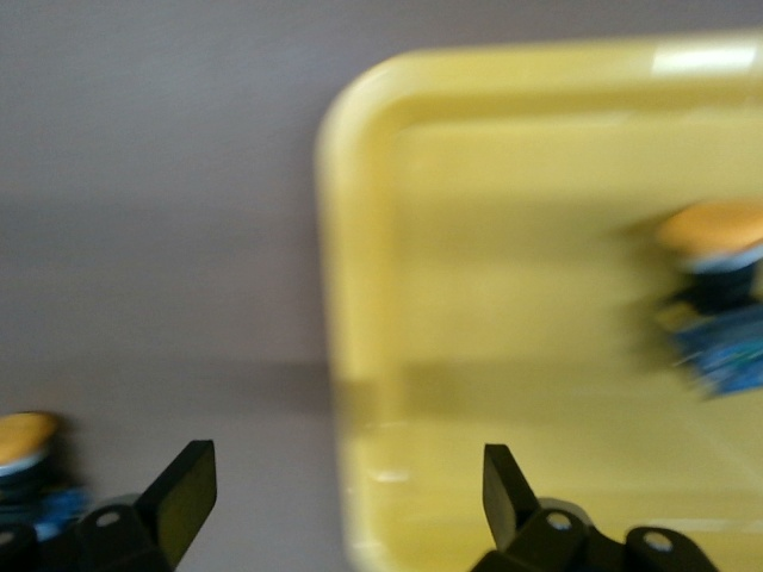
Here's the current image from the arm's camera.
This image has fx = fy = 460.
[request] How much should the hand move up or down, in its own frame, to line up with the yellow tray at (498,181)? Answer in meters. Number only. Count up as positive.
[reply] 0.102
[request] How much further along its pointing direction must the tool tip go to reach the level of the yellow button at (25,431)? Answer in meters. Number only.
[reply] 0.087
[request] The yellow tray — how far ahead of the fingertips along the approach axis? Answer in meters. Number only.
[reply] 0.054
[request] Relative to my gripper, is the yellow button at (25,431) on the left or the right?
[reply] left
[request] Is it a move to the right to line the TCP up with the yellow tray? Write 1 for yes and 0 for no.
[reply] 1
